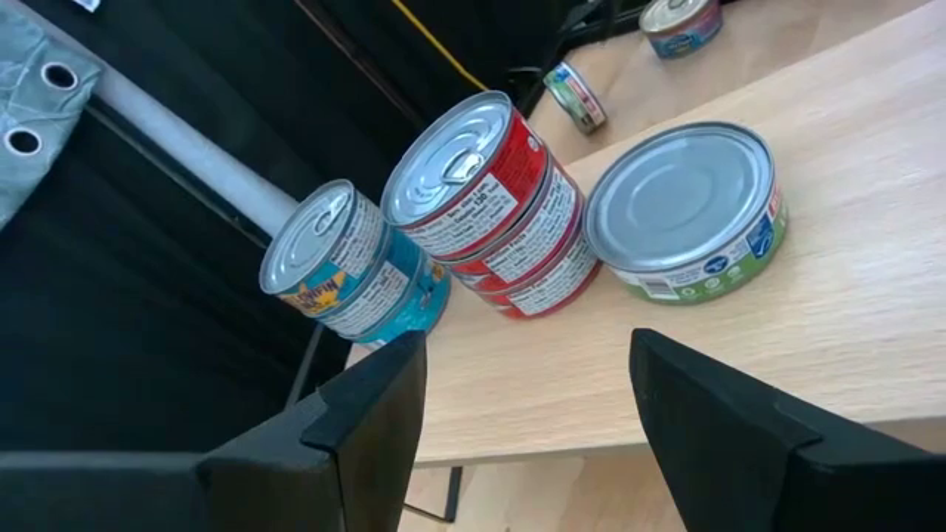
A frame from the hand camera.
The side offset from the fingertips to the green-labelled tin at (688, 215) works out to 8.1cm right.
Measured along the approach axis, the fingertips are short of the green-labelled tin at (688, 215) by 10.6cm.
